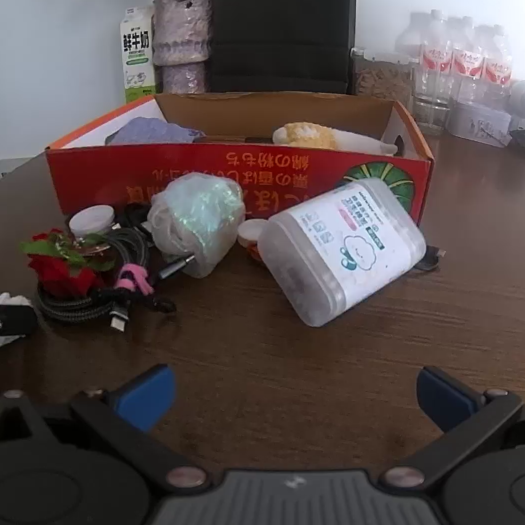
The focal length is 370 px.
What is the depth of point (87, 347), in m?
0.193
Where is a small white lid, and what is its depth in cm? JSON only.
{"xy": [96, 219], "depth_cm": 27.7}
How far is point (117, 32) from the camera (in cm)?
68.5
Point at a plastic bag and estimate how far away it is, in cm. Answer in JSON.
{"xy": [199, 213], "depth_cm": 21.7}
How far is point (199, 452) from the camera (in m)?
0.150
